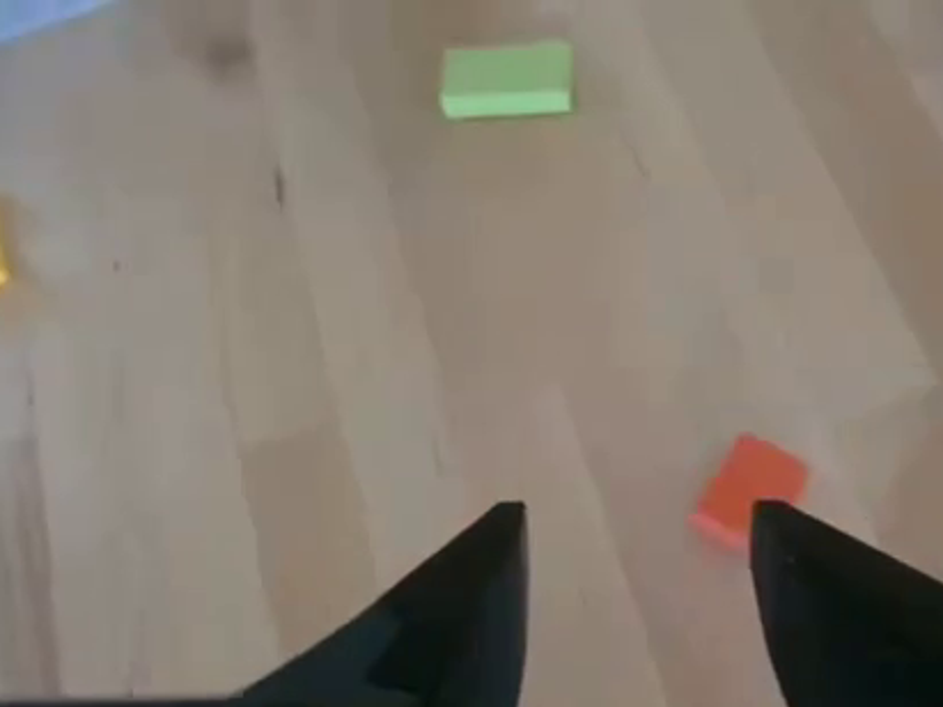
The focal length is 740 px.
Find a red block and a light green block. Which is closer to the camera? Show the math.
Red block: pixel (765, 474), depth ≈ 28.0 cm
Light green block: pixel (510, 81), depth ≈ 34.1 cm
Depths: 28.0 < 34.1
Answer: red block
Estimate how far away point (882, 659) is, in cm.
6.9
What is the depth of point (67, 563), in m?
0.319
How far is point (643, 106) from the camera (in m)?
0.342
